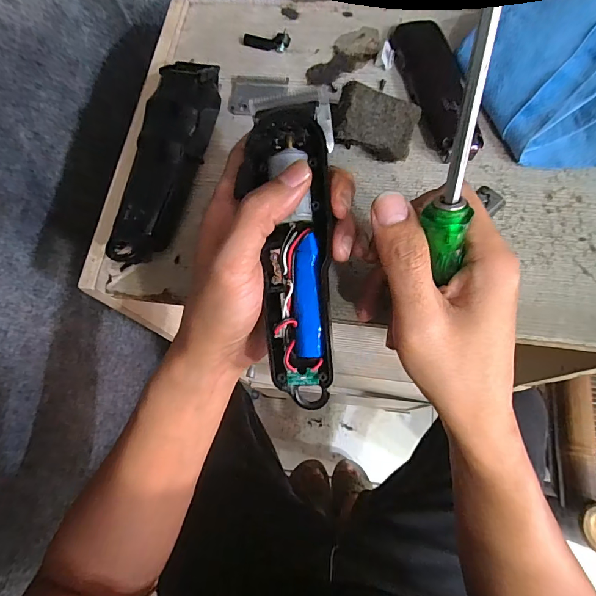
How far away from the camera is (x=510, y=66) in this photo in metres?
0.29

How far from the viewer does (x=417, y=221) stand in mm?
190

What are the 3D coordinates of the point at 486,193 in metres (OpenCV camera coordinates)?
(0.140, -0.077, 0.289)

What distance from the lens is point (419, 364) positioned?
198 millimetres

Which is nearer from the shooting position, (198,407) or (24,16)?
(198,407)

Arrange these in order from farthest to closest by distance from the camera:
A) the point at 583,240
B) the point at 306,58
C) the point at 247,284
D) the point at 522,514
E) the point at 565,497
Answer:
the point at 565,497 → the point at 306,58 → the point at 583,240 → the point at 522,514 → the point at 247,284

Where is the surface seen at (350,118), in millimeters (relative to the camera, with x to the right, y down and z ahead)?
(39, -133, 290)

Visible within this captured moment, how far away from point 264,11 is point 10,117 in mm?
260

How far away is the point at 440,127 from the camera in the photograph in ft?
0.98

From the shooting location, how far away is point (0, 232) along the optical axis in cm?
37.1

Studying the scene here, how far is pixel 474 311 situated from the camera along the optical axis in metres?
0.19

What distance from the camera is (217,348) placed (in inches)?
8.87

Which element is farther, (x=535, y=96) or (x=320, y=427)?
(x=320, y=427)

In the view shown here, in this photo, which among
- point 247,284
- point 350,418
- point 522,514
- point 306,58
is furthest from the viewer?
point 350,418

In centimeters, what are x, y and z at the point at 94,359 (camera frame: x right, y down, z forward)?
(-27.5, 8.4, 53.0)

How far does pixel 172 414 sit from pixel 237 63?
0.30 m

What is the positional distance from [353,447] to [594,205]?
3.034 ft

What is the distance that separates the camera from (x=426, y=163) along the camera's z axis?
0.996ft

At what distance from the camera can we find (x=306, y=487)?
942 millimetres

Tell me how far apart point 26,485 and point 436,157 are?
20.81 inches

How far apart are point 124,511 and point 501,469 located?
0.26m

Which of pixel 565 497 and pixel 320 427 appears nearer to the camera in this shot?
pixel 565 497

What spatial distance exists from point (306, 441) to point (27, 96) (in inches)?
38.60
